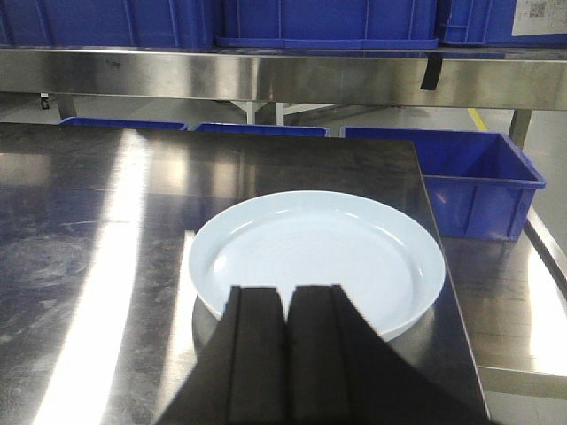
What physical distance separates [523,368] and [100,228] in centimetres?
69.6

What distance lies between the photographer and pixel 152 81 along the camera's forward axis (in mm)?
589

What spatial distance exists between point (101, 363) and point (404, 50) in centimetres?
59.5

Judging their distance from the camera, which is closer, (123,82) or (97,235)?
(97,235)

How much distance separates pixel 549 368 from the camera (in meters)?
0.736

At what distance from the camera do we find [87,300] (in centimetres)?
30.8

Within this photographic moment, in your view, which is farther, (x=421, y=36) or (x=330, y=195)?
(x=421, y=36)

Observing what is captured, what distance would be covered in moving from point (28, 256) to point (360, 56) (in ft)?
1.366

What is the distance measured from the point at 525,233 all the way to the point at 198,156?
0.862 metres

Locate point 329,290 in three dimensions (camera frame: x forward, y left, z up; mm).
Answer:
(107, -11, -22)

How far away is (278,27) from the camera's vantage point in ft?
2.303

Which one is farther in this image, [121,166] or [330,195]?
[121,166]

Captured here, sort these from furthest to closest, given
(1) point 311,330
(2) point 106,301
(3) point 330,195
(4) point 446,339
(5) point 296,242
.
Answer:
(3) point 330,195, (5) point 296,242, (2) point 106,301, (4) point 446,339, (1) point 311,330

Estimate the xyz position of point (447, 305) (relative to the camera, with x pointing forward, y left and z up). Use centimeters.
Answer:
(30.0, -11.1, -7.2)

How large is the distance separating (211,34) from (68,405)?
0.573 m

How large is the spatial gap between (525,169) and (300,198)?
0.789 metres

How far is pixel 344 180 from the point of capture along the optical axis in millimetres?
471

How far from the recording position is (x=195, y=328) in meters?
0.282

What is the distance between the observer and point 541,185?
0.940m

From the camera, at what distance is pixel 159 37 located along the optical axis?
0.637 m

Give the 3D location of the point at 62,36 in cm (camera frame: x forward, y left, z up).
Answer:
(65.9, 33.0, 24.3)

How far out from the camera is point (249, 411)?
71 millimetres

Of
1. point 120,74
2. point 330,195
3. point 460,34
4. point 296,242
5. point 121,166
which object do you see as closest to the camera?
point 296,242
